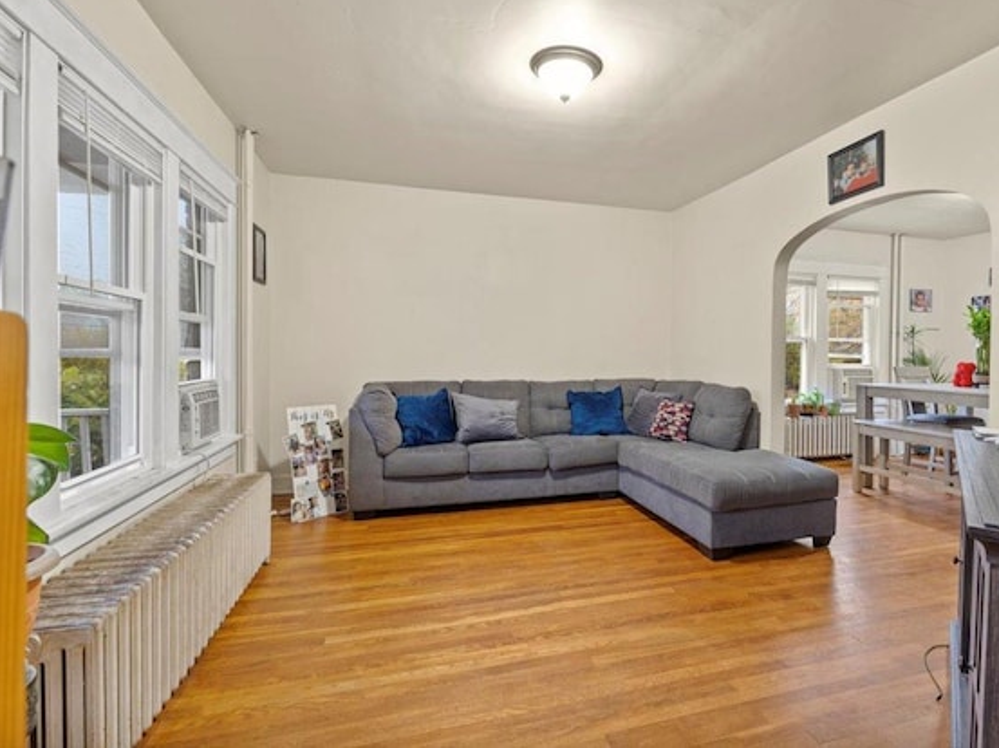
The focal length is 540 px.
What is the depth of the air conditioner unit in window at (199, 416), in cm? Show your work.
Opposite edges: (197, 380), (198, 448)
True size ≈ 35.5 cm
Size in the image = √((198 − 197)² + (448 − 380)²) = 68 px
Distance from the camera = focal length × true size / size in the image = 540 × 35.5 / 68 = 281.9 cm
